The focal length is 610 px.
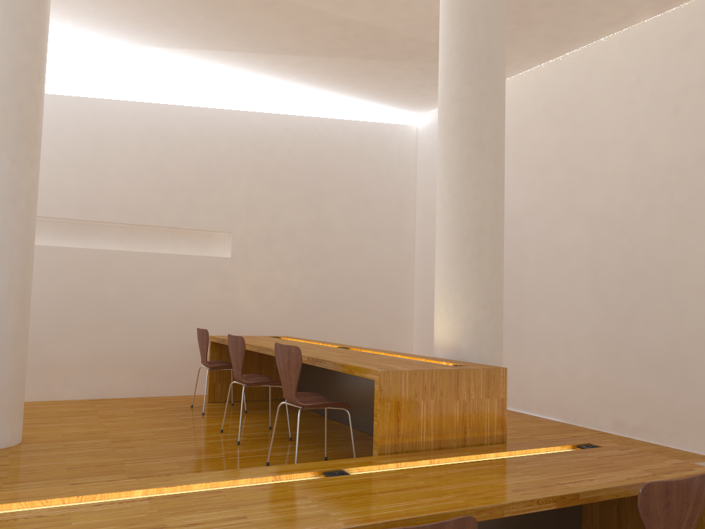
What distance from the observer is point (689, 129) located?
4.24 m

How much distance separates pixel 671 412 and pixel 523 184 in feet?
7.78

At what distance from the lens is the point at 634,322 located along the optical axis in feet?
14.9

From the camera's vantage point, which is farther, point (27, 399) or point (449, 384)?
point (27, 399)

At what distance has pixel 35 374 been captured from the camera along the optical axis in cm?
540

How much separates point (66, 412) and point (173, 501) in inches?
130

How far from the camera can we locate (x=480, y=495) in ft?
7.24

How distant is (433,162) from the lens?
7.04m

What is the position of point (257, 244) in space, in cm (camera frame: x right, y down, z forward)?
(-100, -21, 639)

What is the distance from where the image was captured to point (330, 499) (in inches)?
83.4

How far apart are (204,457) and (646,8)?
14.2 feet

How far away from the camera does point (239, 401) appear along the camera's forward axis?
5.69 m

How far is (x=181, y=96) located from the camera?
6.23 m

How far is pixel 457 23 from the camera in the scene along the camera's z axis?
3818 mm

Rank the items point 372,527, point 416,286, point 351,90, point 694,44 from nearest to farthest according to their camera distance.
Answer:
point 372,527, point 694,44, point 351,90, point 416,286

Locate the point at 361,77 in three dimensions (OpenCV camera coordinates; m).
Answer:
(0.09, -1.87, 6.12)

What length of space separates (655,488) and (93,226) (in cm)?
529

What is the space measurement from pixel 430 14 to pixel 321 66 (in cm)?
145

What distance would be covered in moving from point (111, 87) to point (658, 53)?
15.8 ft

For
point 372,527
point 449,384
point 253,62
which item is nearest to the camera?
point 372,527

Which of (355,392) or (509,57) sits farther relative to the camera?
(509,57)

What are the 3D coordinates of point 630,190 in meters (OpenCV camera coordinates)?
(2.12, -0.56, 4.64)
